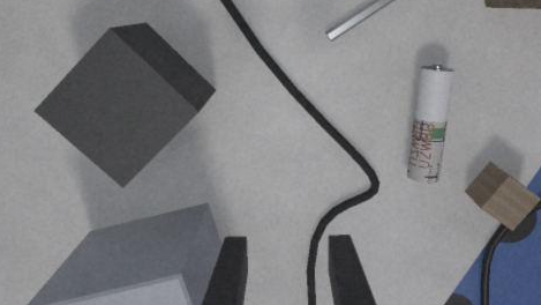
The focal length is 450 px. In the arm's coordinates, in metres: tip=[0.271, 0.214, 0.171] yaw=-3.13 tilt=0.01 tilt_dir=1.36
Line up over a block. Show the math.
Block: at (126, 298)
Where the gripper would land: (287, 158)
Gap right in the picture: about -0.057 m
Gap up in the picture: about -0.030 m
Picture right, in the arm's axes = (cos(yaw), sin(yaw)) = (cos(-3.13), sin(-3.13)) = (-1.000, -0.012)
Picture up, in the arm's axes = (-sin(yaw), cos(yaw)) = (0.012, -1.000)
Move = gap right * picture right + gap up * picture up = -0.057 * (-1.000, -0.012) + (-0.030) * (0.012, -1.000) = (0.057, 0.031) m
Goal = tip + move = (0.271, 0.214) + (0.057, 0.031) = (0.328, 0.245) m
Length of the move = sqrt(0.057^2 + 0.031^2) = 0.065 m
Lined up already (within 0.02 m)? 0.065 >= 0.02, so no
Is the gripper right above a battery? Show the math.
Battery: at (429, 123)
Where the gripper would land: (287, 158)
Gap right in the picture: about 0.060 m
Gap up in the picture: about 0.019 m
Picture right, in the arm's axes = (cos(yaw), sin(yaw)) = (cos(-3.13), sin(-3.13)) = (-1.000, -0.012)
Picture up, in the arm's axes = (-sin(yaw), cos(yaw)) = (0.012, -1.000)
Move = gap right * picture right + gap up * picture up = 0.060 * (-1.000, -0.012) + 0.019 * (0.012, -1.000) = (-0.060, -0.020) m
Goal = tip + move = (0.271, 0.214) + (-0.060, -0.020) = (0.211, 0.194) m
Length of the move = sqrt((-0.060)^2 + (-0.020)^2) = 0.063 m
Lined up (within 0.02 m)? 0.063 >= 0.02, so no
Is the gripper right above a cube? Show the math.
Cube: at (502, 195)
Where the gripper would land: (287, 158)
Gap right in the picture: about 0.093 m
Gap up in the picture: about -0.012 m
Picture right, in the arm's axes = (cos(yaw), sin(yaw)) = (cos(-3.13), sin(-3.13)) = (-1.000, -0.012)
Picture up, in the arm's axes = (-sin(yaw), cos(yaw)) = (0.012, -1.000)
Move = gap right * picture right + gap up * picture up = 0.093 * (-1.000, -0.012) + (-0.012) * (0.012, -1.000) = (-0.093, 0.011) m
Goal = tip + move = (0.271, 0.214) + (-0.093, 0.011) = (0.178, 0.225) m
Length of the move = sqrt((-0.093)^2 + 0.011^2) = 0.094 m
Lined up (within 0.02 m)? 0.094 >= 0.02, so no
